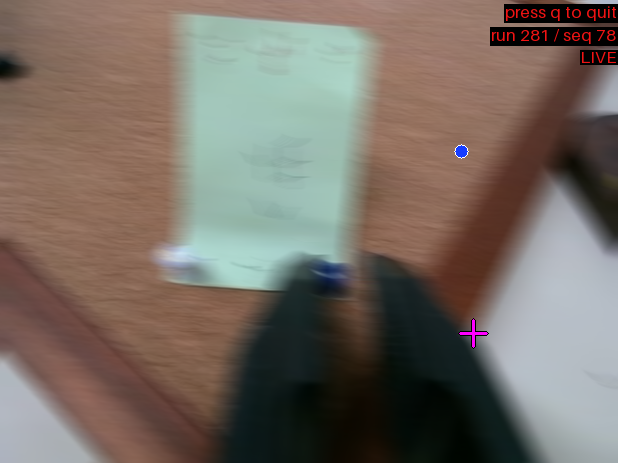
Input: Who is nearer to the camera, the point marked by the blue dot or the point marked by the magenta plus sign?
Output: the point marked by the magenta plus sign
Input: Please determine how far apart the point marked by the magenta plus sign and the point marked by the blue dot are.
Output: 0.068 m
